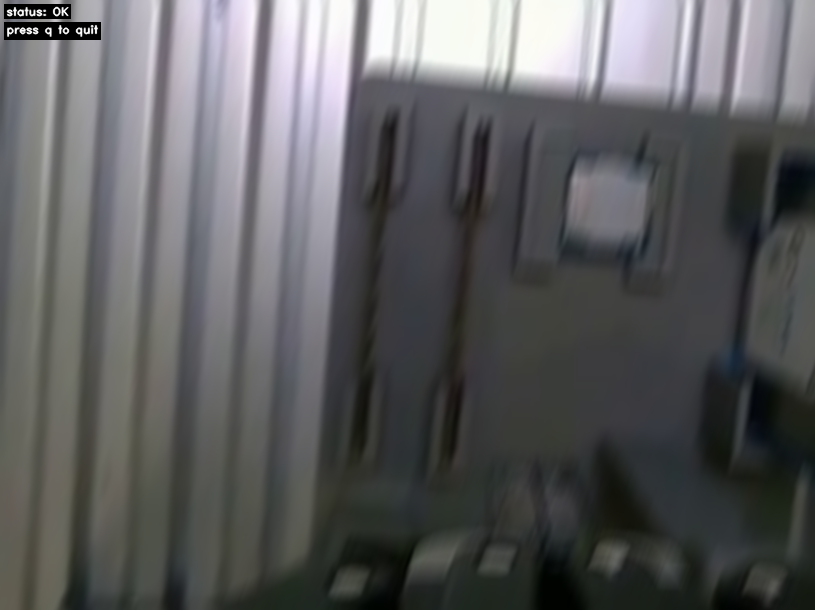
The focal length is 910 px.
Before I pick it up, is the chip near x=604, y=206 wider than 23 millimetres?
yes

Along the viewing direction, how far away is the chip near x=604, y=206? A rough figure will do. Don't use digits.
three hundred sixty-seven millimetres

